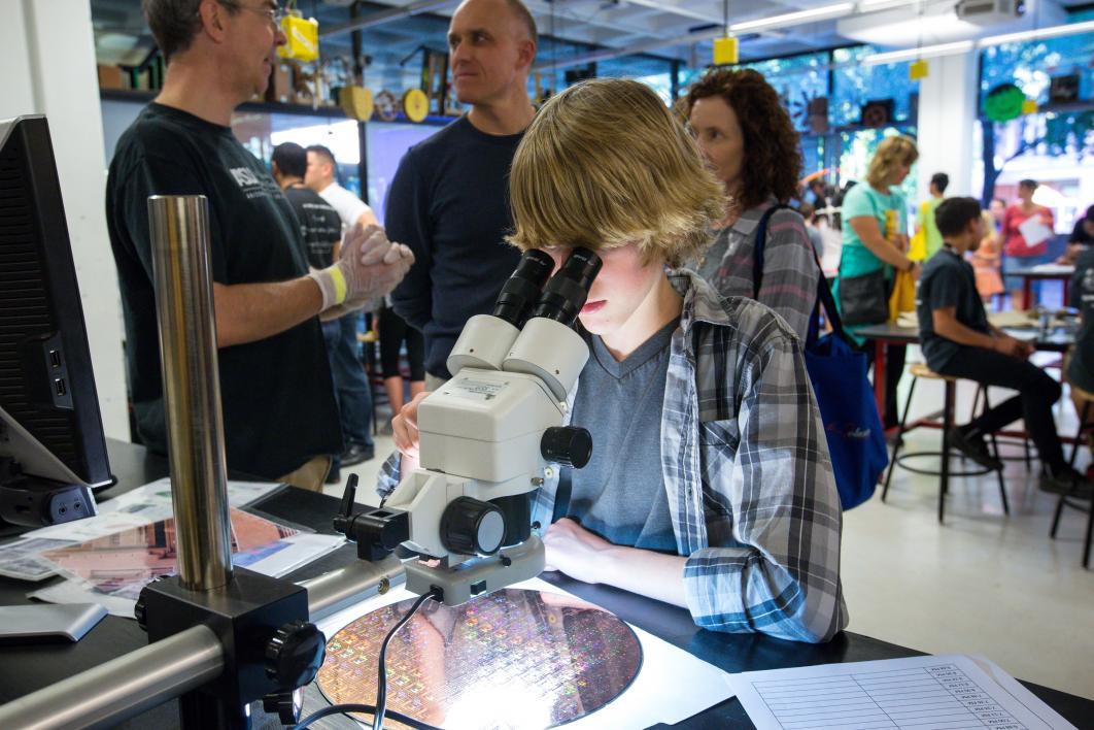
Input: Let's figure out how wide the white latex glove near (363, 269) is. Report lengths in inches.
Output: My estimate is 4.2 in.
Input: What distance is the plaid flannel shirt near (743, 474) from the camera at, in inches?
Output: I'd estimate 54.9 in.
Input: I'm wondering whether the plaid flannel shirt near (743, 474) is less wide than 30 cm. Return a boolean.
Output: False
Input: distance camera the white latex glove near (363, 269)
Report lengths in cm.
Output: Roughly 209.5 cm.
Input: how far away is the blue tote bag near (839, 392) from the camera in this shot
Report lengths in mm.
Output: The camera is 2039 mm from the blue tote bag near (839, 392).
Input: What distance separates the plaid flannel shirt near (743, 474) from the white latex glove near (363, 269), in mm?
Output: Just about 918 mm.
